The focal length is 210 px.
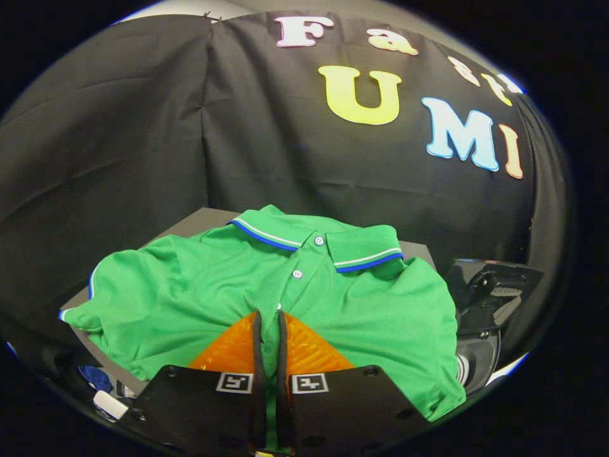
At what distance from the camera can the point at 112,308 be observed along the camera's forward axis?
104 millimetres

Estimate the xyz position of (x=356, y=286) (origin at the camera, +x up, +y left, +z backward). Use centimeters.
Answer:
(-6.0, -5.0, -18.1)

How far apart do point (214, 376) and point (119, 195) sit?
66.3 cm

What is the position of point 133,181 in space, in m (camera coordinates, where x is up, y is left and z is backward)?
(0.176, 0.515, -0.464)

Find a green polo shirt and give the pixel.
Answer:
[179, 304]

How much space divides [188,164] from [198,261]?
2.096 ft

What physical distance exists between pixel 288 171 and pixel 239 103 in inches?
14.69

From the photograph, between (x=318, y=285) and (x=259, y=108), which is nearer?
(x=318, y=285)

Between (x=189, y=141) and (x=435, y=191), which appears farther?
(x=435, y=191)

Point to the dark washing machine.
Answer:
(488, 292)

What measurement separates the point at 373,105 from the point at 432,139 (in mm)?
266

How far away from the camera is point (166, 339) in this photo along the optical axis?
3.94 inches

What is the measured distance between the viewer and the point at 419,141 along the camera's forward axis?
643mm

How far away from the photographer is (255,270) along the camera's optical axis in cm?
18.7

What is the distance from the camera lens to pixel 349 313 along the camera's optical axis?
0.489 ft

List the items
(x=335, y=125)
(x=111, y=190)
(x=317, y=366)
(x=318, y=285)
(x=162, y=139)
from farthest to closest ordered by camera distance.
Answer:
(x=335, y=125)
(x=162, y=139)
(x=111, y=190)
(x=318, y=285)
(x=317, y=366)

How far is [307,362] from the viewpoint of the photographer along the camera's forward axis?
0.261 feet

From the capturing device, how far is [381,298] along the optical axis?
0.525 feet

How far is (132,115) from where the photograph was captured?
14.57 inches
